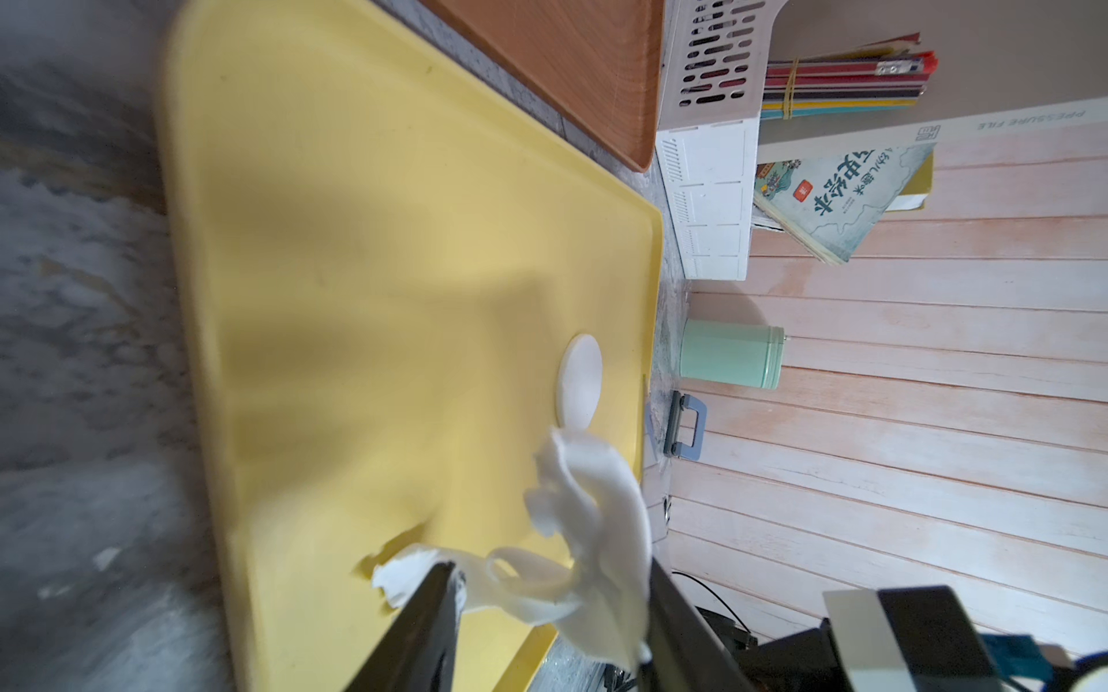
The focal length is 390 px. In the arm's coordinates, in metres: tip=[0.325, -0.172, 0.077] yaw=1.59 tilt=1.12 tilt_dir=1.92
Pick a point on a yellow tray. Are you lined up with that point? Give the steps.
Yellow tray: at (360, 239)
Where the gripper would land if lowered vertically: (374, 508)
Error right in the image ≈ -0.001 m
Error up in the image ≈ 0.077 m
Image right, in the arm's axes = (cos(yaw), sin(yaw)) = (cos(1.59), sin(1.59)) = (-0.019, 1.000)
Image up, in the arm's axes = (-sin(yaw), cos(yaw)) = (-1.000, -0.019)
Move = error right × image right + error up × image up = -0.001 × (-0.019, 1.000) + 0.077 × (-1.000, -0.019) = (-0.077, -0.002) m
Goal = tip + move = (0.325, -0.172) + (-0.077, -0.002) = (0.248, -0.174) m
Length of the move = √((-0.077)² + (-0.002)²) = 0.077 m
Lined up (within 0.02 m)? 0.077 ≥ 0.02, so no
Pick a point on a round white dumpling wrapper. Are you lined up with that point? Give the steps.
Round white dumpling wrapper: at (579, 389)
Where the gripper would land if lowered vertically: (374, 508)
Error right in the image ≈ 0.155 m
Error up in the image ≈ 0.000 m
Image right, in the arm's axes = (cos(yaw), sin(yaw)) = (cos(1.59), sin(1.59)) = (-0.019, 1.000)
Image up, in the arm's axes = (-sin(yaw), cos(yaw)) = (-1.000, -0.019)
Move = error right × image right + error up × image up = 0.155 × (-0.019, 1.000) + 0.000 × (-1.000, -0.019) = (-0.003, 0.155) m
Goal = tip + move = (0.325, -0.172) + (-0.003, 0.155) = (0.322, -0.017) m
Length of the move = √((-0.003)² + 0.155²) = 0.155 m
Lined up (within 0.02 m)? 0.155 ≥ 0.02, so no
